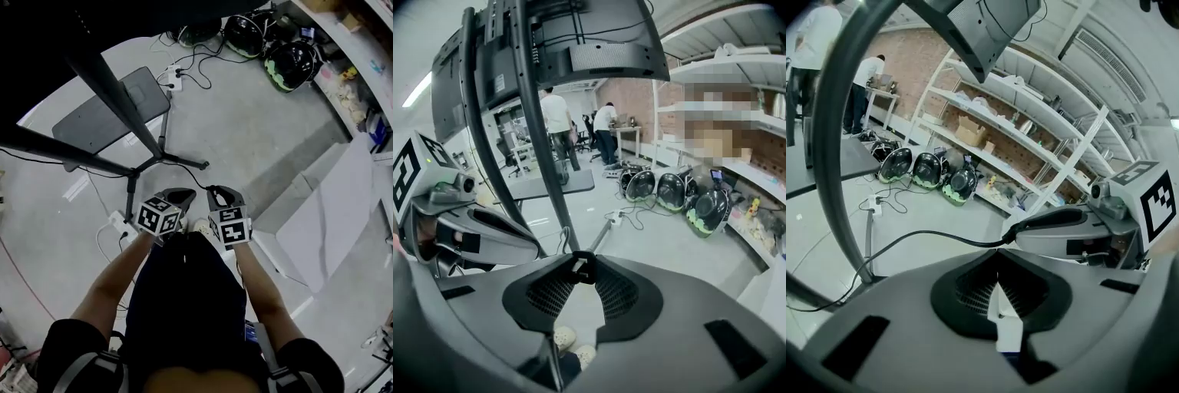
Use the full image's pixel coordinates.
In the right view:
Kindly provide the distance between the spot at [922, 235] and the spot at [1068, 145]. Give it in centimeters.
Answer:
roughly 226.7 cm
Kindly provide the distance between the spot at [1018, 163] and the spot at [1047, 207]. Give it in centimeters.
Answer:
roughly 98.7 cm
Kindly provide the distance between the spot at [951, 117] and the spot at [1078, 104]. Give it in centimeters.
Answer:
roughly 190.7 cm
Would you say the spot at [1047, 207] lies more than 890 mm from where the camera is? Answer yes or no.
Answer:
Yes.
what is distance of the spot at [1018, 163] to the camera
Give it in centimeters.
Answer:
184.6 cm from the camera.
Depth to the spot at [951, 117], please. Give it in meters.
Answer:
I'd estimate 1.731 m.
